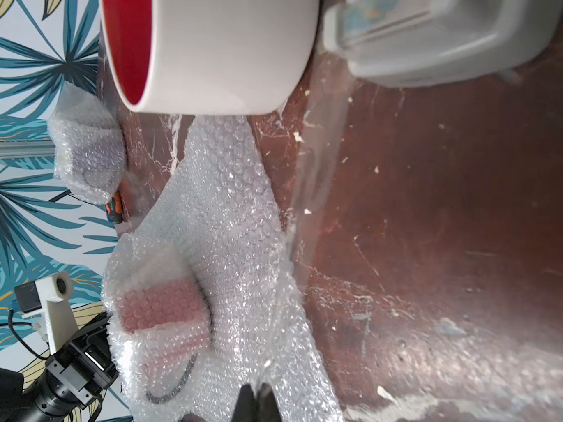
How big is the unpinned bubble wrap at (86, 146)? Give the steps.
Actual span ≈ 20.1 cm
Edge pixels: (79, 88), (94, 203)
Span in pixels = √((94 − 79)² + (203 − 88)²) = 116 px
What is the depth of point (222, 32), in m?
0.110
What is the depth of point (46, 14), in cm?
45.4
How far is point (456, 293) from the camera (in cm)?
10.9
